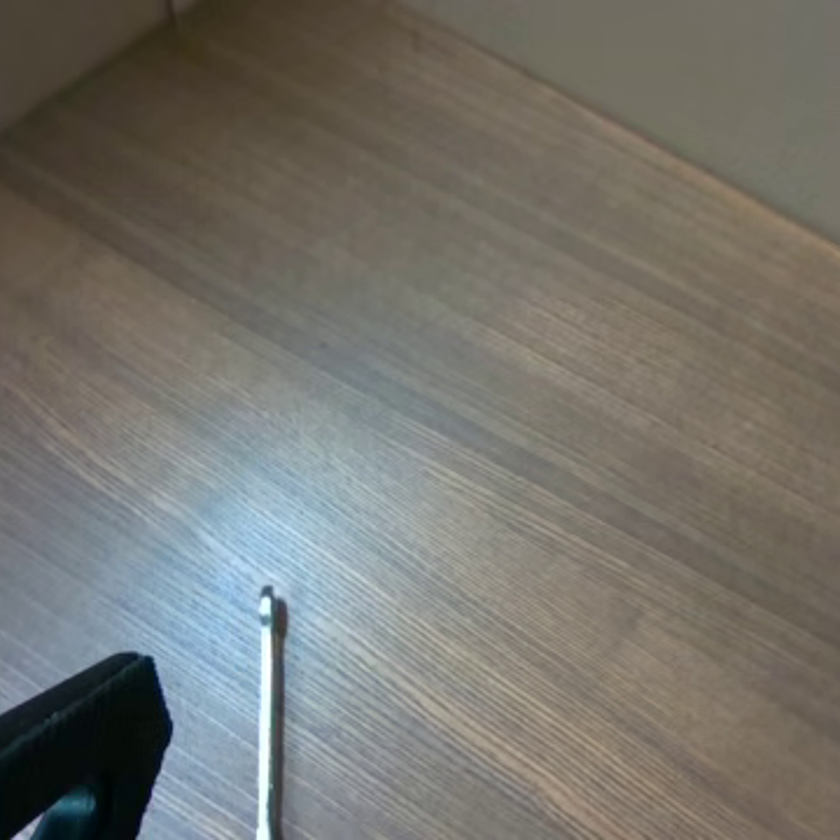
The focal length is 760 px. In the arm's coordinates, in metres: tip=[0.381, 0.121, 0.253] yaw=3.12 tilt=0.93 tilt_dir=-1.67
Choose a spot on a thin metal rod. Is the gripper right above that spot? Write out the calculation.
Thin metal rod: at (271, 605)
Going straight down, the gripper lands at: (461, 773)
Gap right in the picture ≈ -0.092 m
Gap up in the picture ≈ 0.069 m
Picture right, in the arm's axes = (cos(yaw), sin(yaw)) = (cos(3.12), sin(3.12)) = (-1.000, 0.022)
Picture up, in the arm's axes = (-sin(yaw), cos(yaw)) = (-0.022, -1.000)
Move = gap right · picture right + gap up · picture up = -0.092 · (-1.000, 0.022) + 0.069 · (-0.022, -1.000) = (0.090, -0.071) m
New position = tip + move = (0.381, 0.121) + (0.090, -0.071) = (0.471, 0.050) m
Distance to move = √(0.090² + (-0.071)²) = 0.115 m
Lined up (within 0.02 m)? 0.115 ≥ 0.02, so no
